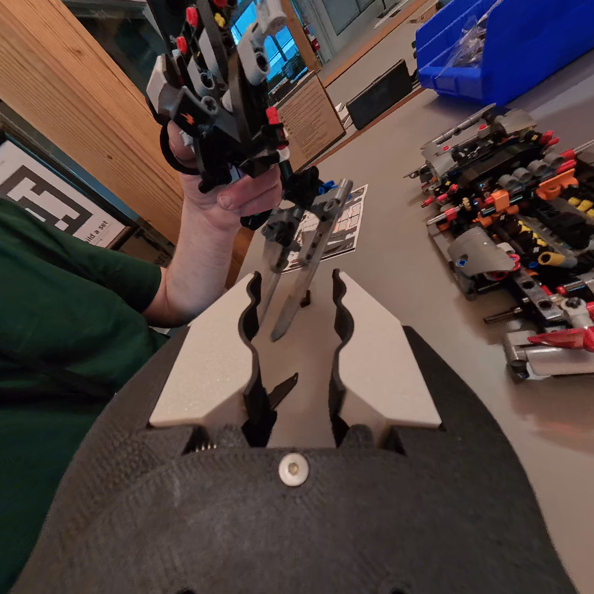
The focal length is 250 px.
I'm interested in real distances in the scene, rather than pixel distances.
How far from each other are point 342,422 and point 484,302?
0.457ft

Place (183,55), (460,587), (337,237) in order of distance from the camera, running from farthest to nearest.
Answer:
1. (337,237)
2. (183,55)
3. (460,587)

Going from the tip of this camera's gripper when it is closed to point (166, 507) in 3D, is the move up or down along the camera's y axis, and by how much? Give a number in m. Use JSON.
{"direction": "down", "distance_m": 0.052}

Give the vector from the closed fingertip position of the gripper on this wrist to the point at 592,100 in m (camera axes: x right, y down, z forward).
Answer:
(0.282, -0.172, 0.085)

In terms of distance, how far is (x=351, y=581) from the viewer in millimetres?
37

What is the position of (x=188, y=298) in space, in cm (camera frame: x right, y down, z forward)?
(-17.0, 0.3, 39.3)

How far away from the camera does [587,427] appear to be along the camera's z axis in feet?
0.39

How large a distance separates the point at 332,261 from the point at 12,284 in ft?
1.16

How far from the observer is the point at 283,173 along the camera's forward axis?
0.489 feet

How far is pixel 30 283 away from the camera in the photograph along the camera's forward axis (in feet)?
0.90

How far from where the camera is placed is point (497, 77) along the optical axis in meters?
0.29

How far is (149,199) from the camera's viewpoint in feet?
2.13

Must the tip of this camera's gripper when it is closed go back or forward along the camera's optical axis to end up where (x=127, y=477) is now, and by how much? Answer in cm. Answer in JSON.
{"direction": "back", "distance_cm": 10.1}

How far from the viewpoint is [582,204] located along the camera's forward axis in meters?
0.15

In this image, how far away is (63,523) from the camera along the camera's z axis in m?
0.04

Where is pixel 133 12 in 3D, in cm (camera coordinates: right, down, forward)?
(-195.1, -339.0, 297.3)

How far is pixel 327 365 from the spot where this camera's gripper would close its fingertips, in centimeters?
11.7

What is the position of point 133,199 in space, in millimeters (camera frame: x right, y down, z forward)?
(-433, -257, 658)

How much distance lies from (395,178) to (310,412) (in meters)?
0.34

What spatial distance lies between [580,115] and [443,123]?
180 millimetres

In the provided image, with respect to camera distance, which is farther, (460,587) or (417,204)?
(417,204)

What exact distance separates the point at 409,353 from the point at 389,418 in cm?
2.6

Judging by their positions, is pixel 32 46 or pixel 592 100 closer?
pixel 592 100

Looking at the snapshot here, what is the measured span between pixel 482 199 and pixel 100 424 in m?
0.27

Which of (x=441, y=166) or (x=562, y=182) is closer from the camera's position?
(x=562, y=182)

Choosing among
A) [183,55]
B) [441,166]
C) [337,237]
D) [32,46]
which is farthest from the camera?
[32,46]

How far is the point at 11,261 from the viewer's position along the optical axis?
27.3cm
